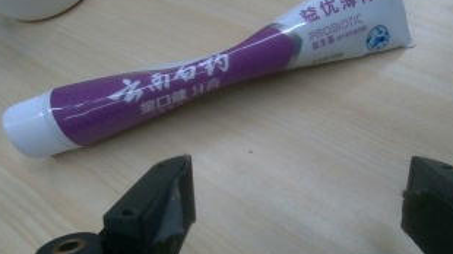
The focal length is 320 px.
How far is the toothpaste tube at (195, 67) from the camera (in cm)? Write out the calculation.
Real size: about 19.5 cm
Edges: (5, 126), (402, 4)
Size in the image = sqrt((402 - 5)^2 + (126 - 4)^2) = 415 px
Depth = focal length * real size / size in the image = 320 * 19.5 / 415 = 15.0 cm
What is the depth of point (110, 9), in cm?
22.1
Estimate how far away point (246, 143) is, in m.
0.15
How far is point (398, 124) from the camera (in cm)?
14.7
